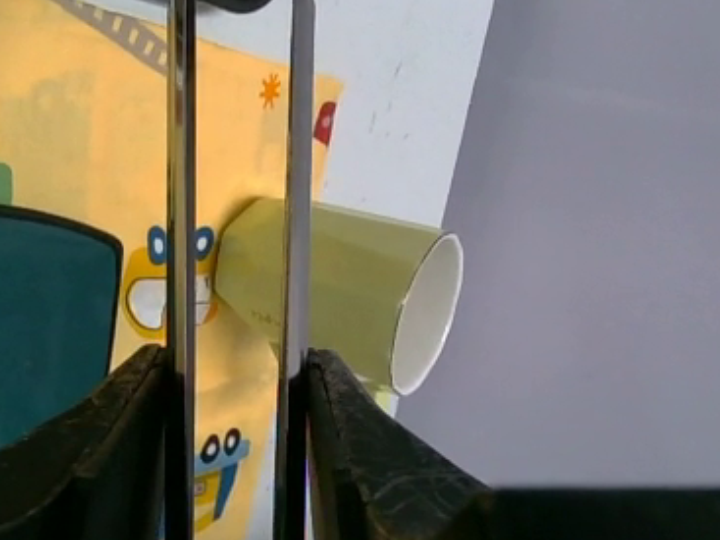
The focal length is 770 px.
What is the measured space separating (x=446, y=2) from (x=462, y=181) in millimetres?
215

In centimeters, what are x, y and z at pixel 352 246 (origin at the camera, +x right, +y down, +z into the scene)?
(-0.4, -1.1, 36.5)

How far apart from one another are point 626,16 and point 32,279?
0.589 m

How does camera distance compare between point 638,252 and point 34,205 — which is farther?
point 638,252

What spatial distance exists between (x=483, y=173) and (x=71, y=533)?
2.314 feet

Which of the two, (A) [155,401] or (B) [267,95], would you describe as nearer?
(A) [155,401]

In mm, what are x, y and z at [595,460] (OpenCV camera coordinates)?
(212, 174, 728)

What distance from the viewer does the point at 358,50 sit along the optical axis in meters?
0.477

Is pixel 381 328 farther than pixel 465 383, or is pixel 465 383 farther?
pixel 465 383

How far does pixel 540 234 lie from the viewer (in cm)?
73.3

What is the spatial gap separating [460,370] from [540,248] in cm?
14.2

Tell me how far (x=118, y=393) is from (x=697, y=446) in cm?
67.7

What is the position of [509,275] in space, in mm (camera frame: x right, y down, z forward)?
(138, 6, 747)

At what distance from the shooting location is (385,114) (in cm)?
53.8

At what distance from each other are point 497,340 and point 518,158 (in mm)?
173

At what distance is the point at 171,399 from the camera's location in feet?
0.418

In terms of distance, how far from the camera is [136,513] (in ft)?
0.332

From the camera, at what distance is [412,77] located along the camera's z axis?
22.12 inches

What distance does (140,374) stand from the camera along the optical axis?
0.398ft

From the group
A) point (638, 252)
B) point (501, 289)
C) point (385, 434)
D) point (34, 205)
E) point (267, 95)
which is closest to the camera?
point (385, 434)

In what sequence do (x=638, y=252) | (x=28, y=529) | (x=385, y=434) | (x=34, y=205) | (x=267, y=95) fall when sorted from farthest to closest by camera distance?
1. (x=638, y=252)
2. (x=267, y=95)
3. (x=34, y=205)
4. (x=385, y=434)
5. (x=28, y=529)

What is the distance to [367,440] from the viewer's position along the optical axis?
0.096 meters

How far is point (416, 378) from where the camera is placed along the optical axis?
1.292 ft
